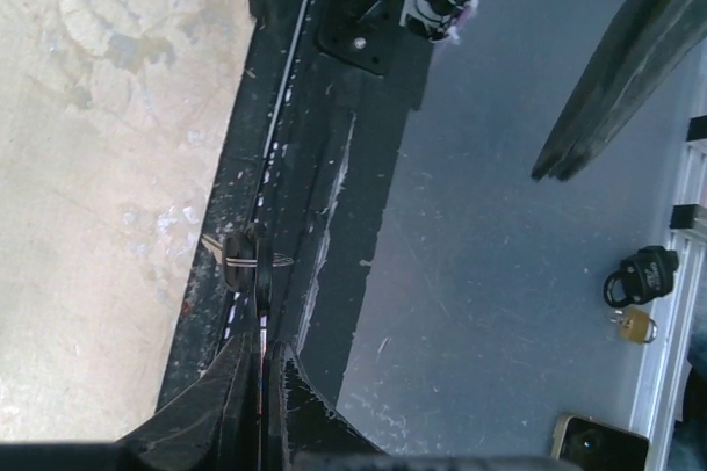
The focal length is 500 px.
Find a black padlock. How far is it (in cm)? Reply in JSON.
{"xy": [643, 274], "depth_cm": 55.3}
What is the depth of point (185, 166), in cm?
37.5
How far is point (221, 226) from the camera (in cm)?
38.9
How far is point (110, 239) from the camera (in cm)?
35.5
